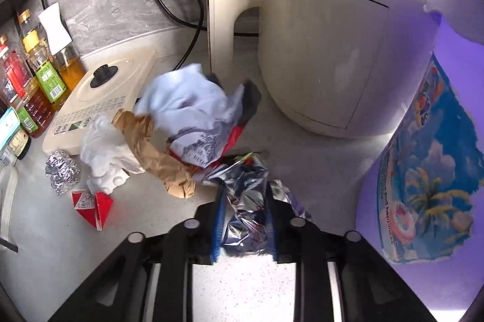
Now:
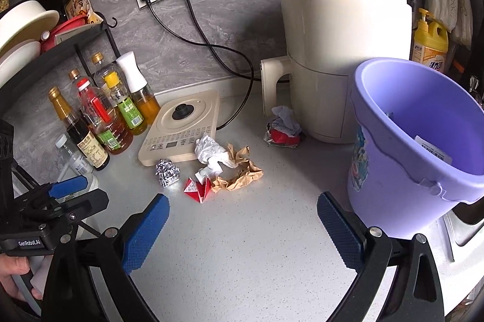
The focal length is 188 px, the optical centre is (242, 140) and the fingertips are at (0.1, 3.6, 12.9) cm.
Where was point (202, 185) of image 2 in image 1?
[97, 201]
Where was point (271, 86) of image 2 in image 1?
[224, 29]
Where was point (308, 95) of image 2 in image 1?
[289, 40]
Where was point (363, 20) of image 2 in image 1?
out of view
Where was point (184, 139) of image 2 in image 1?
[89, 118]
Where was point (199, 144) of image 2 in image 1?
[89, 131]
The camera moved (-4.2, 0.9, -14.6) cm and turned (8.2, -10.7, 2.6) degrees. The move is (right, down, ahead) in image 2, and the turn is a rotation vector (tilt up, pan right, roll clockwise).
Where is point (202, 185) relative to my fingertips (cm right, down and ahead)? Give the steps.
Match in image 1: (97, 201)
Lens distortion: too large to triangulate
Depth by eye: about 29.1 cm
Right of the camera: about -6.5 cm
Down from the camera: about 7.3 cm
Offset = (right, down, depth) - fingertips = (-6.5, 7.3, 29.1) - (0.1, 3.6, 12.9) = (-6.6, 3.7, 16.2) cm
Between the fingers? no
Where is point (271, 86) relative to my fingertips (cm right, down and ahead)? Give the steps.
Match in image 1: (224, 29)
Lens distortion: too large to triangulate
Depth by eye: about 31.3 cm
Right of the camera: about 5.1 cm
Down from the camera: about -9.3 cm
Offset = (right, down, depth) - fingertips = (5.1, -9.3, 31.3) - (0.1, 3.6, 12.9) = (5.0, -12.9, 18.4) cm
Between the fingers? no
